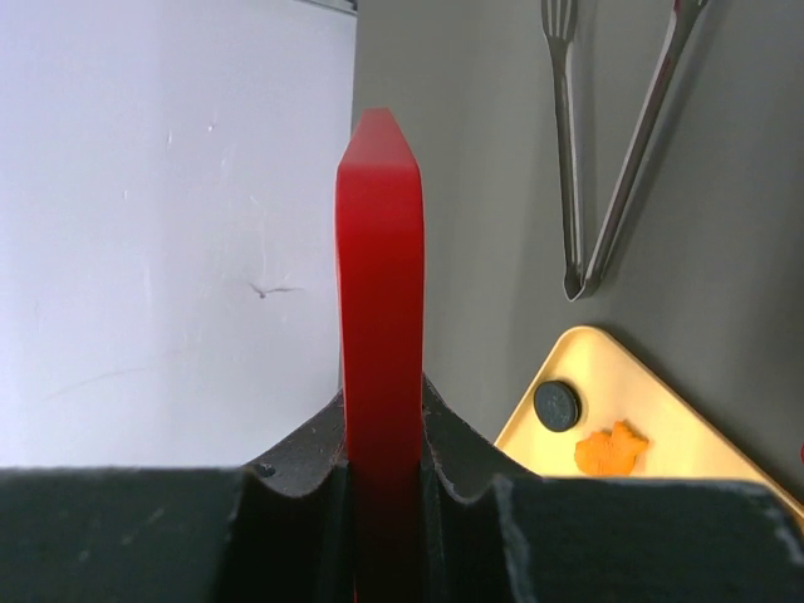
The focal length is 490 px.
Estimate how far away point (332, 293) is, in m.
0.889
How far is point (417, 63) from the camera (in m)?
0.614
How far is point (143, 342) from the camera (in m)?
0.745
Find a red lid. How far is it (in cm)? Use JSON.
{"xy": [381, 277], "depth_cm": 6.7}
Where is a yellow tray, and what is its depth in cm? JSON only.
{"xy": [591, 371], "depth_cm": 42.3}
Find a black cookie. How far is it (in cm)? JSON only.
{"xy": [557, 405], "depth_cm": 44.2}
